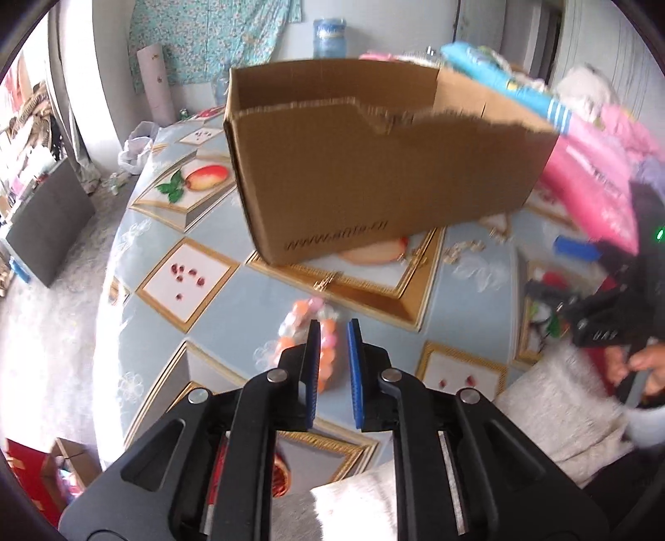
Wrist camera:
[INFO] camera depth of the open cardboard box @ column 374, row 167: 0.137 metres
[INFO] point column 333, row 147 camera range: 0.119 metres
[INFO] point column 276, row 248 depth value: 0.165 metres
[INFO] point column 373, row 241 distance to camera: 0.194 metres
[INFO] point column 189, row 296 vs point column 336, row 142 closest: point column 336, row 142
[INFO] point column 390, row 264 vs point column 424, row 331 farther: point column 390, row 264
